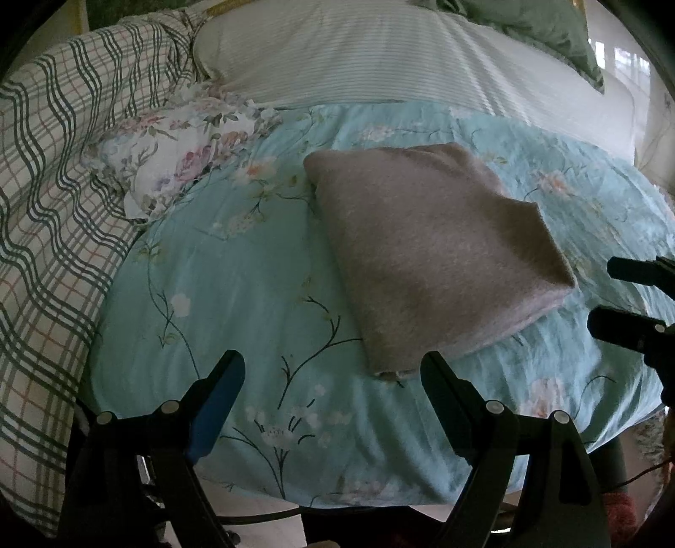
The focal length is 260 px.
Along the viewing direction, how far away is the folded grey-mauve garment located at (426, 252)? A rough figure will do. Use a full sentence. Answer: The folded grey-mauve garment located at (426, 252) sits 0.21 m from the camera.
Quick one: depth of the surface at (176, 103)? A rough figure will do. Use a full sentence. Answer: The surface at (176, 103) appears at a camera distance of 0.43 m.
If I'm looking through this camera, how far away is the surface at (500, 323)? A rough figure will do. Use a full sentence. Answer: The surface at (500, 323) lies at roughly 0.17 m from the camera.
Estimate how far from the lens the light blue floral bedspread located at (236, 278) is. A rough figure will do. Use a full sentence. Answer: The range from the camera to the light blue floral bedspread located at (236, 278) is 0.27 m.
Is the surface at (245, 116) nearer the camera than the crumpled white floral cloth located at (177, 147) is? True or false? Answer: false
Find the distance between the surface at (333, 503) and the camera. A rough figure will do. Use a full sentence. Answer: From the lens, the surface at (333, 503) is about 0.16 m away.
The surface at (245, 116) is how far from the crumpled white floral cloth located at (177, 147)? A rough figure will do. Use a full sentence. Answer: Measured point to point, the crumpled white floral cloth located at (177, 147) and the surface at (245, 116) are 0.20 m apart.
